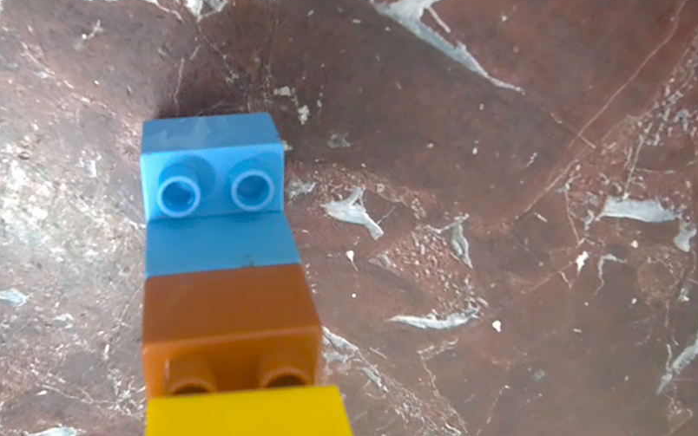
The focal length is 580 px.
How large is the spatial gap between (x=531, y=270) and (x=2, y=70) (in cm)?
20.2

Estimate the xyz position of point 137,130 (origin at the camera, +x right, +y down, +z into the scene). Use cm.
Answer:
(-6.7, -2.6, 17.3)

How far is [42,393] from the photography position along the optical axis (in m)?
0.210

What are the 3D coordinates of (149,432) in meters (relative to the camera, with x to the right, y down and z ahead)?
(-0.031, 0.031, 0.087)

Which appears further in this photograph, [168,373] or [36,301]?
[36,301]

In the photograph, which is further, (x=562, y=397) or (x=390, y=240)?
(x=562, y=397)

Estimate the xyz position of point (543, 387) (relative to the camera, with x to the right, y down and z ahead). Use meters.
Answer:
(0.082, 0.069, 0.283)

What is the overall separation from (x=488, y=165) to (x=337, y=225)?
0.057 metres

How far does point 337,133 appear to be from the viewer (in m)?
0.194

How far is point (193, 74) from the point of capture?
0.171m

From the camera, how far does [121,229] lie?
0.187 metres

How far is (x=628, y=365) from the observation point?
0.954 feet

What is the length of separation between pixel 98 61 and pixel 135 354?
0.105 m

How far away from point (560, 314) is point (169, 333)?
0.201m

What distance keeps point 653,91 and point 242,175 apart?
0.164 m

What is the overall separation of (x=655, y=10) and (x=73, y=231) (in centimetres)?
20.3

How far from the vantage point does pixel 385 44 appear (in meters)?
0.185

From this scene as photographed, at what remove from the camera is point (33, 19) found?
14.9 cm

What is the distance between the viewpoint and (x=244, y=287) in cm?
11.1

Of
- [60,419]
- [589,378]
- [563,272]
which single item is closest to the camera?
[60,419]

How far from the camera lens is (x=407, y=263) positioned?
9.00 inches

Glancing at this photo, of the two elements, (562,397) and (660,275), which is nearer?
(660,275)

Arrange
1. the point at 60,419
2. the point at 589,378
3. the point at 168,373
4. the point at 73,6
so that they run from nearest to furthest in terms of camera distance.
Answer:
the point at 168,373
the point at 73,6
the point at 60,419
the point at 589,378
